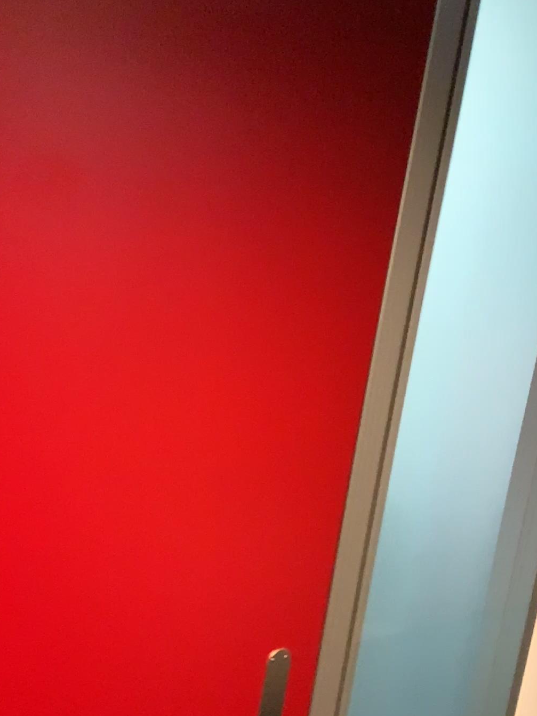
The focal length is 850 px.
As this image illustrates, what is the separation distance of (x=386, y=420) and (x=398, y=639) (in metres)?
0.47

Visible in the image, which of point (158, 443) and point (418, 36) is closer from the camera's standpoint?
point (158, 443)

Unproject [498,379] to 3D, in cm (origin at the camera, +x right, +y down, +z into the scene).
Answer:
(39, 4, 143)

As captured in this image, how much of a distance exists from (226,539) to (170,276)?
31cm

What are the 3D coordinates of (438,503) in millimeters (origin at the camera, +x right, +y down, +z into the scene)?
(275, 236, 1365)

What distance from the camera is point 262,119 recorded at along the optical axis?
872mm

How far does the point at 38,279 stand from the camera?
75 centimetres

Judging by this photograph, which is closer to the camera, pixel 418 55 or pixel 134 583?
pixel 134 583

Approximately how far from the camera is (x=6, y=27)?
0.69 meters

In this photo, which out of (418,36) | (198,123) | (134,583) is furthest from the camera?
(418,36)

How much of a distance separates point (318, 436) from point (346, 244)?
0.75ft

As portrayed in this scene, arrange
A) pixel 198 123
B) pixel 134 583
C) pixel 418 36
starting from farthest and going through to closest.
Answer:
1. pixel 418 36
2. pixel 134 583
3. pixel 198 123

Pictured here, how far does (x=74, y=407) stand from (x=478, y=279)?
2.50 ft

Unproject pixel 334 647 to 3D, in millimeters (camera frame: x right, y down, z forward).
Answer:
(87, 383, 1103)

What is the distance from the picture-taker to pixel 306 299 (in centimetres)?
96

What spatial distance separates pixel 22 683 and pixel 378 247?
24.4 inches

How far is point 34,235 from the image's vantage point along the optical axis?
74 cm

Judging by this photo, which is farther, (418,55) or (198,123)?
(418,55)

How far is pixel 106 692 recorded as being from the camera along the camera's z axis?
2.89 ft

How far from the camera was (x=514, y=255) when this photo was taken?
1.38 m

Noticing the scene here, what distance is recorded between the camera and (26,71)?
707 mm

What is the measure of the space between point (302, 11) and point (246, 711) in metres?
0.80

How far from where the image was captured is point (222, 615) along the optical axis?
970 millimetres
